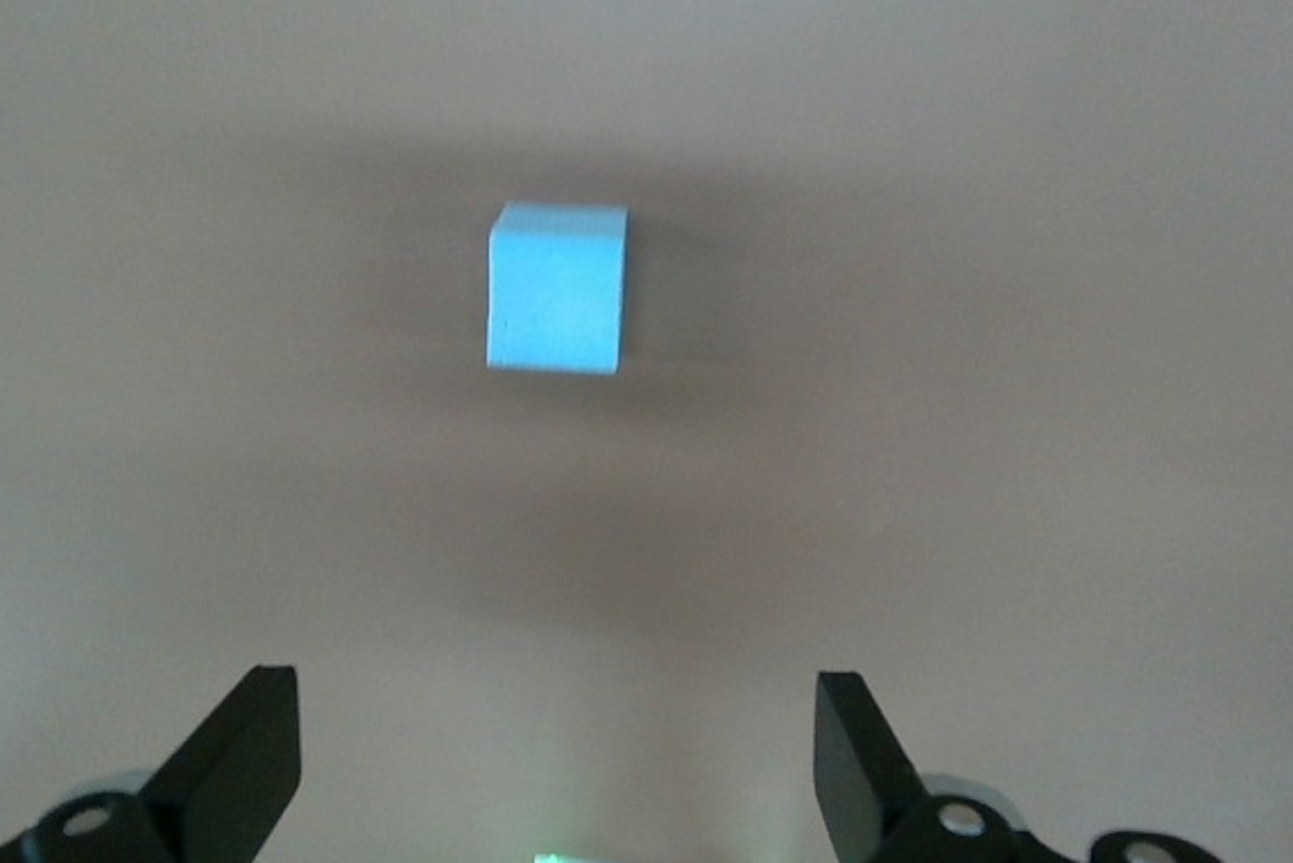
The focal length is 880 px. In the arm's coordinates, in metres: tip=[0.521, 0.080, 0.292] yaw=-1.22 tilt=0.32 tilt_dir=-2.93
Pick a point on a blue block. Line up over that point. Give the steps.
Blue block: at (555, 257)
Spot straight below the gripper: (613, 287)
Offset right in the image ≈ -0.025 m
Offset up in the image ≈ 0.013 m
Image right, in the arm's axes = (cos(yaw), sin(yaw)) = (cos(-1.22), sin(-1.22)) = (0.344, -0.939)
Image up, in the arm's axes = (-sin(yaw), cos(yaw)) = (0.939, 0.344)
Move = offset right * image right + offset up * image up = -0.025 * (0.344, -0.939) + 0.013 * (0.939, 0.344) = (0.004, 0.028) m
New position = tip + move = (0.521, 0.080) + (0.004, 0.028) = (0.525, 0.108) m
Length of the move = sqrt(0.004^2 + 0.028^2) = 0.028 m
Lined up before the move (within 0.02 m)? 0.028 >= 0.02, so no
